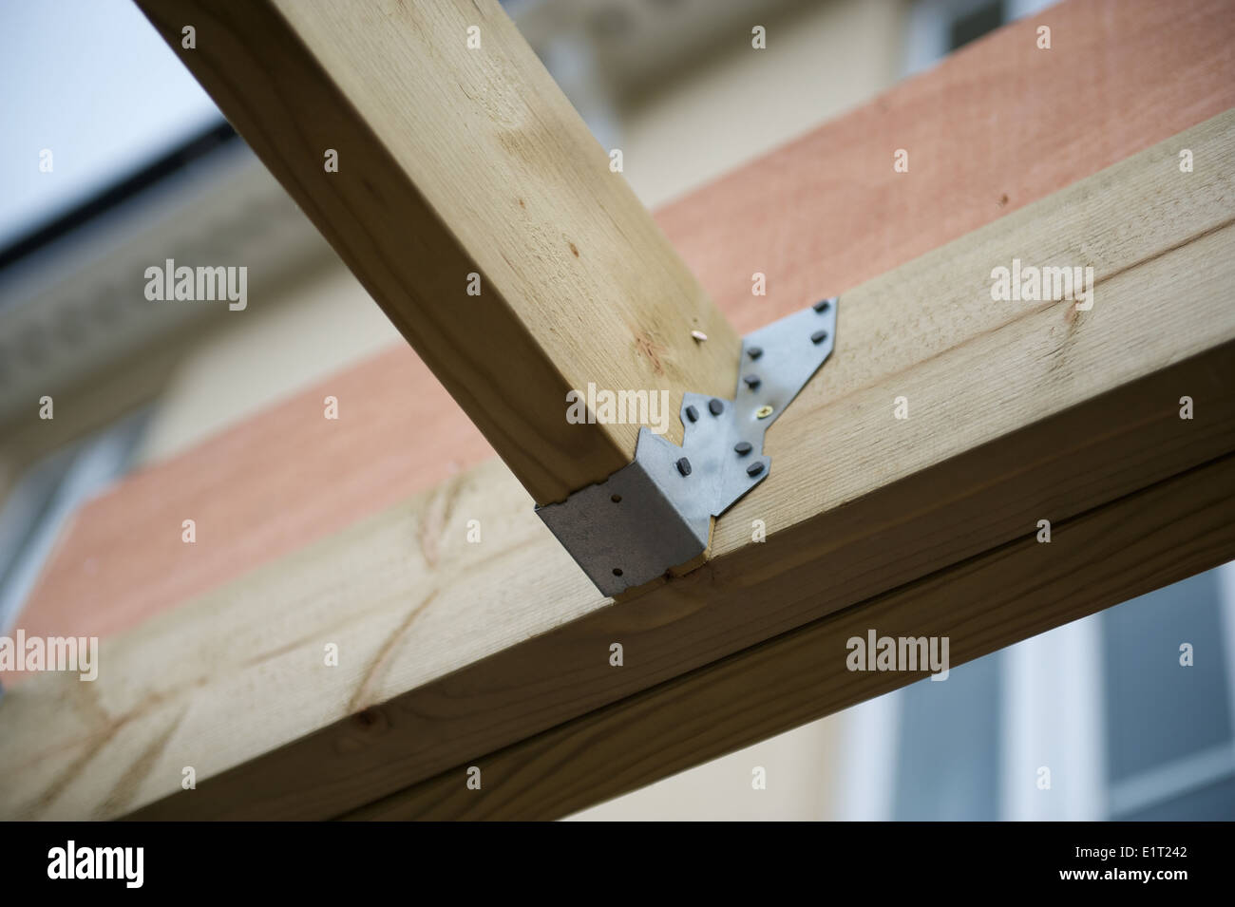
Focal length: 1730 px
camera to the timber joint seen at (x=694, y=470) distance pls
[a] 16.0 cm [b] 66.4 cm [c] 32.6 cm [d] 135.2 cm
b

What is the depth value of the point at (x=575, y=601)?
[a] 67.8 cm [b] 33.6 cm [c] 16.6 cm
a

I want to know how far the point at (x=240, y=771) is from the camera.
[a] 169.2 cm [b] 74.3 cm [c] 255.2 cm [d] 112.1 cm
b

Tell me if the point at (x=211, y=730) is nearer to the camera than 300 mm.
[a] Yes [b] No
b

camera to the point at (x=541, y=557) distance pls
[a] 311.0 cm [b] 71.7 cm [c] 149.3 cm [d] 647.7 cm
b

